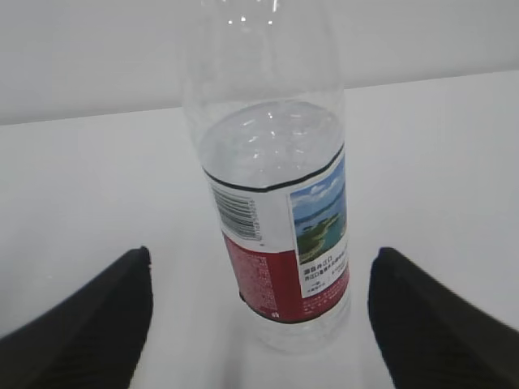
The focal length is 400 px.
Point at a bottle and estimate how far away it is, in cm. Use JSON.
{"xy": [263, 91], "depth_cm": 46.9}
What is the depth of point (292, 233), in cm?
16.3
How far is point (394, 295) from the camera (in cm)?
9.7
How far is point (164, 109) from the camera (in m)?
0.477
